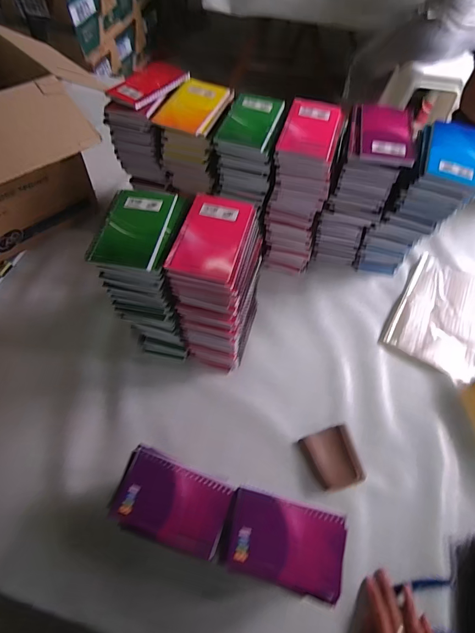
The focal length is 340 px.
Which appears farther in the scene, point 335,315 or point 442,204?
point 335,315

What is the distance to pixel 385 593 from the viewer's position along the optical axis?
1.598 feet

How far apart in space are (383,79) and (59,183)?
203.5 cm

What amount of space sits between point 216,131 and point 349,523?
0.670 metres

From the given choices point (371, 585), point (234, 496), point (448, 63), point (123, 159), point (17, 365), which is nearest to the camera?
point (234, 496)

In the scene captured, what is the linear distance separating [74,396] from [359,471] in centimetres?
51.2

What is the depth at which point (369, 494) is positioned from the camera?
56.6 cm

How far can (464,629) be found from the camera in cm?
48.0

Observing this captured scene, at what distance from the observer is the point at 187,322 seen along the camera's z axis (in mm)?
537

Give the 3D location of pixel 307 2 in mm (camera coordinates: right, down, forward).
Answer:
(428, -1917, 2082)

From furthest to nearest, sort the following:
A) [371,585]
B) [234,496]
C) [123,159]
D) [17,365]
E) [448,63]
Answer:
[448,63] > [17,365] > [123,159] > [371,585] > [234,496]

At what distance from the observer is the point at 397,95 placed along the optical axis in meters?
1.865

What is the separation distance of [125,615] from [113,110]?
0.808m

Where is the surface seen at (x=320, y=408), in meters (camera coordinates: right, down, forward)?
(0.152, 0.168, 0.624)

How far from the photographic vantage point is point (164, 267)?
1.381 ft

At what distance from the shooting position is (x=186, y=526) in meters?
0.416

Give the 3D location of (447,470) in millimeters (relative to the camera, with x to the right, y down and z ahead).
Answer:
(359, 263, 583)

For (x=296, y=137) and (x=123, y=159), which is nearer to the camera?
(x=296, y=137)

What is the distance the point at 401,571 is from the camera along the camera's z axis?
51.6 cm

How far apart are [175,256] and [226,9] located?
2598 millimetres

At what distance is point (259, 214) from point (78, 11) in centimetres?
217.7

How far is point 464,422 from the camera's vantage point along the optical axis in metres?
0.608
